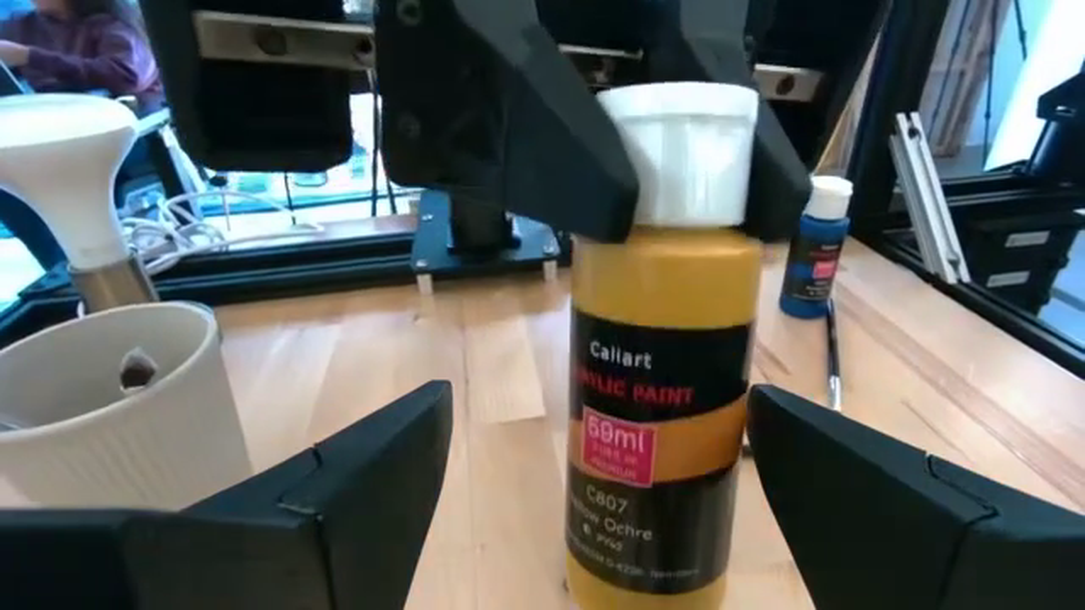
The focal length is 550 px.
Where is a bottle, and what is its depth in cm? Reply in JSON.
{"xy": [665, 287], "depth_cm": 9.0}
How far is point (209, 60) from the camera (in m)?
0.124
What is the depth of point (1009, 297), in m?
0.579
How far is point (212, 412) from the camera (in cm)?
21.6
